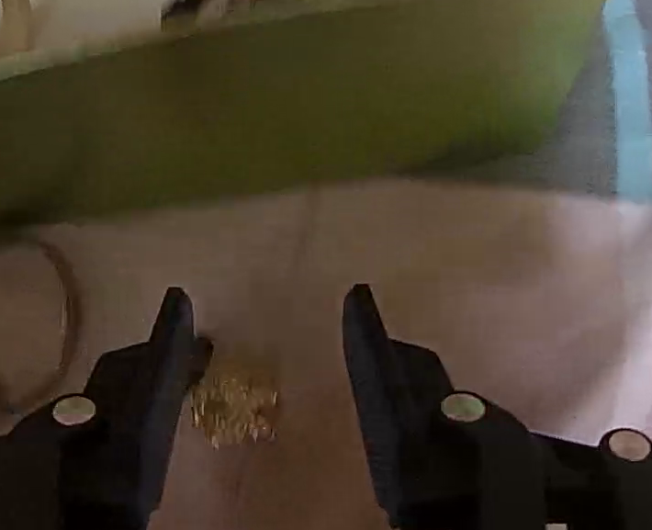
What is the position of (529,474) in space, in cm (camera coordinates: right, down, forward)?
(2.8, 2.9, 7.0)

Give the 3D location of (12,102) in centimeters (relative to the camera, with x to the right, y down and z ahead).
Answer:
(-6.8, -3.3, 10.6)

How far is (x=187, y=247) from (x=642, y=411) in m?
0.137

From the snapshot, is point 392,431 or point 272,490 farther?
point 272,490

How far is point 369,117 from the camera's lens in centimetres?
13.1

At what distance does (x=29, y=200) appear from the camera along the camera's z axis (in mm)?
146

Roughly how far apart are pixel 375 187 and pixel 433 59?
0.055 metres

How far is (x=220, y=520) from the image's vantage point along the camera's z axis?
0.134 metres

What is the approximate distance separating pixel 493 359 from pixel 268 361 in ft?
0.193

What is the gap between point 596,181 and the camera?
0.159 meters

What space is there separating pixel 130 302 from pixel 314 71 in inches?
3.40

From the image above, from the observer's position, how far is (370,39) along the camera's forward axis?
4.16 inches

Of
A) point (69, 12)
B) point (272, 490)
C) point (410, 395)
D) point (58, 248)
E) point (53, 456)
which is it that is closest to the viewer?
point (53, 456)

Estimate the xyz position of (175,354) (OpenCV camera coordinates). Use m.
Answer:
(-0.027, 0.017, 0.100)

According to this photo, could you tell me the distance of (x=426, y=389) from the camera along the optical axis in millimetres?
90

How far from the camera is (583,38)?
11.5 centimetres

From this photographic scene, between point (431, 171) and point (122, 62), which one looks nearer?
point (122, 62)

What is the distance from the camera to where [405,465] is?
0.077m

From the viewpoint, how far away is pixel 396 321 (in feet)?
0.492

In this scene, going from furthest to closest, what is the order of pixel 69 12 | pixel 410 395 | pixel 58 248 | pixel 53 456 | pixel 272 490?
pixel 69 12, pixel 58 248, pixel 272 490, pixel 410 395, pixel 53 456

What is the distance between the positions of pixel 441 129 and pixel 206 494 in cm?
11.2

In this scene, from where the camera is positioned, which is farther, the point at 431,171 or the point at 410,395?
the point at 431,171

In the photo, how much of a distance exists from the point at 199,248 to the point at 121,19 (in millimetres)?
106
